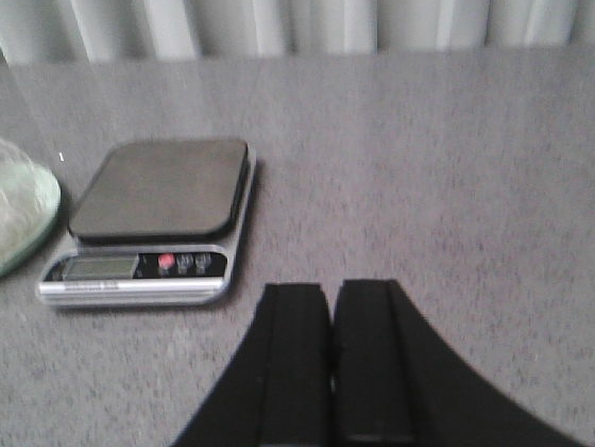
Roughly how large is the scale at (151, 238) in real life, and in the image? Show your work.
Real span ≈ 14.2 cm
Opposite edges: (68, 224), (243, 221)
Apparent span = √((243 - 68)² + (224 - 221)²) = 175 px
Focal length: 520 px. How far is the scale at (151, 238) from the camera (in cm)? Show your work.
Depth = focal length · real span / apparent span = 520 · 14.2 / 175 = 42.2 cm
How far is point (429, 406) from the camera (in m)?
0.070
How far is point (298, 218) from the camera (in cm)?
47.8
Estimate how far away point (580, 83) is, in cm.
65.7
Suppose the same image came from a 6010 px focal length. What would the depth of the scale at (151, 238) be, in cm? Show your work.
Depth = focal length · real span / apparent span = 6010 · 14.2 / 175 = 487.7 cm
